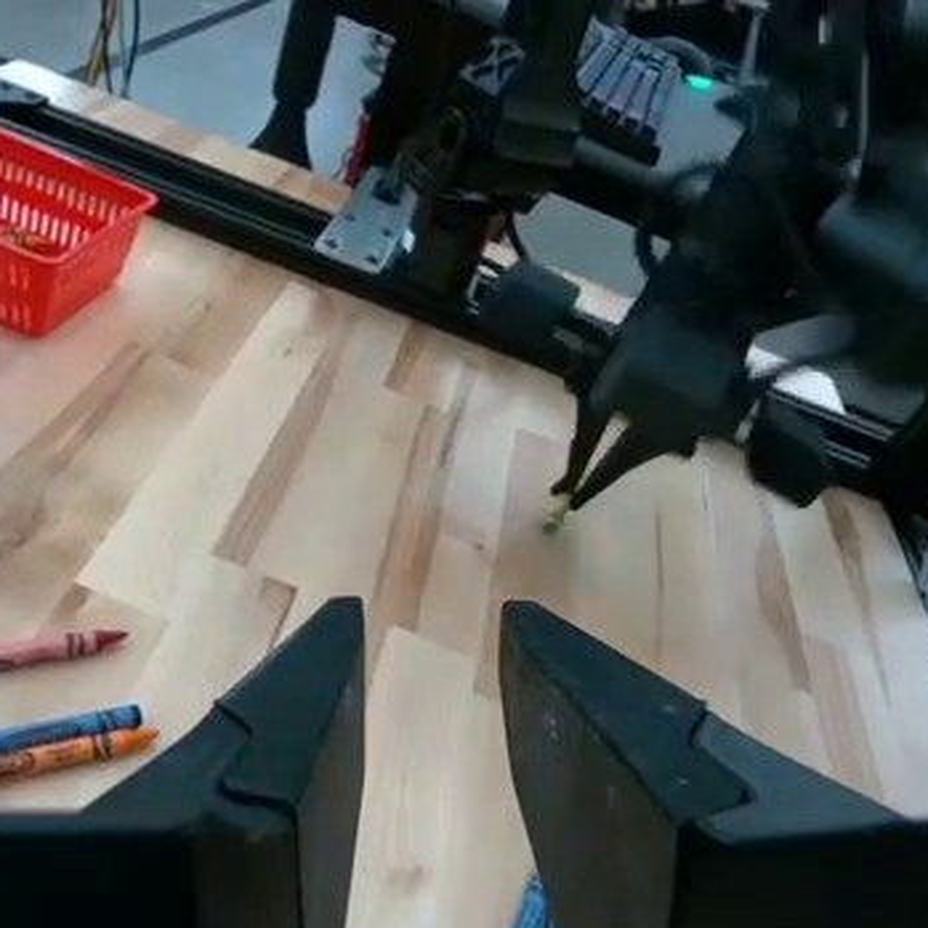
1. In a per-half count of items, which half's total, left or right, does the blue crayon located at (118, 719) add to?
Left.
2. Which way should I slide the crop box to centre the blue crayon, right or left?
Left.
